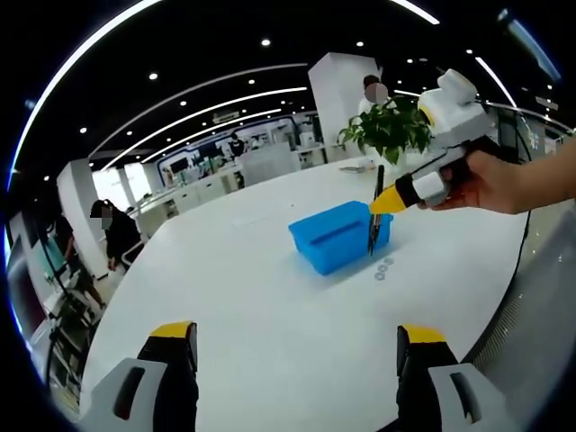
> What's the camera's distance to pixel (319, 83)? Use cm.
Roughly 266 centimetres
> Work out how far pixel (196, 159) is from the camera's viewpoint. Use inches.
Roughly 170 inches
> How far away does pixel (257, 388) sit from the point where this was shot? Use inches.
Roughly 6 inches
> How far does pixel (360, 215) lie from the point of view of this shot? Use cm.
Roughly 41 centimetres
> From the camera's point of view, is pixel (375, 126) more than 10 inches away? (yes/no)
Yes
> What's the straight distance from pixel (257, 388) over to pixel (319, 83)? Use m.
Roughly 3.84 metres
